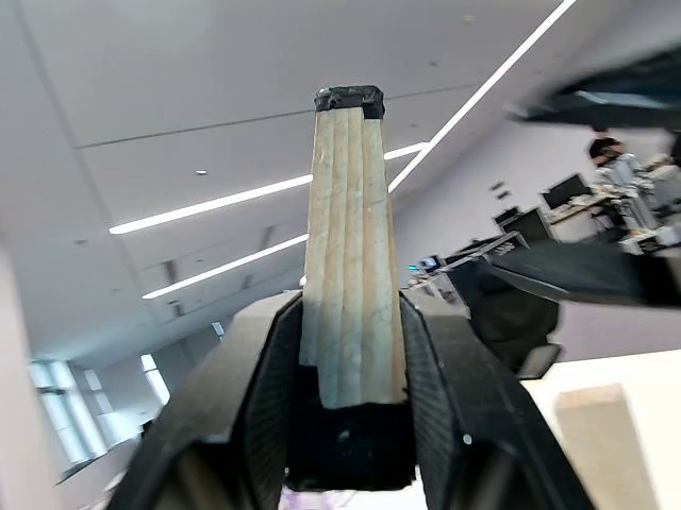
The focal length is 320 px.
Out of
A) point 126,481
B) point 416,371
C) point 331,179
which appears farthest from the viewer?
point 331,179

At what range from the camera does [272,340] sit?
0.07 m

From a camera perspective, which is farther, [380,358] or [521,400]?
[380,358]

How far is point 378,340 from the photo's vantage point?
88 millimetres

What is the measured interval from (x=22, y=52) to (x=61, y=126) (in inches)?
17.92

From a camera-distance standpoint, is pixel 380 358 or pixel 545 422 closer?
pixel 545 422

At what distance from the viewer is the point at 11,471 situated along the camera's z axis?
157.7cm

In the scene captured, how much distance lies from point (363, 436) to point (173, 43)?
2237 mm

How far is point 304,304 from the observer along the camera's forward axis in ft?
0.31

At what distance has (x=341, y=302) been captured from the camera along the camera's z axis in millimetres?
93

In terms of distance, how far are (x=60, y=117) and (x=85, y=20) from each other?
58.1 cm

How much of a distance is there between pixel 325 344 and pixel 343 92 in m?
0.12

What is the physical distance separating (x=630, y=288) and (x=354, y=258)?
105 millimetres

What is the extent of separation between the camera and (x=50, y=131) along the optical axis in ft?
5.80

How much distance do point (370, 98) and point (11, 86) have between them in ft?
7.33

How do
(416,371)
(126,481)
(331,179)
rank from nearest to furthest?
(126,481) → (416,371) → (331,179)

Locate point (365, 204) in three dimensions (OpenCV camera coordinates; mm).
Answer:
(6, -25, 114)

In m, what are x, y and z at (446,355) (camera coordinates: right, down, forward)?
(0.019, 0.015, 0.061)

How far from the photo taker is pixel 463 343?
0.06 metres

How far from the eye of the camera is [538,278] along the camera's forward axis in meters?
0.13

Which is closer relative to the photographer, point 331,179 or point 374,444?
point 374,444

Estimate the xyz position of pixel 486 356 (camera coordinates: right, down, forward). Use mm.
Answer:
(27, 15, 61)

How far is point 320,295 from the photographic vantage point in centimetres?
9.5
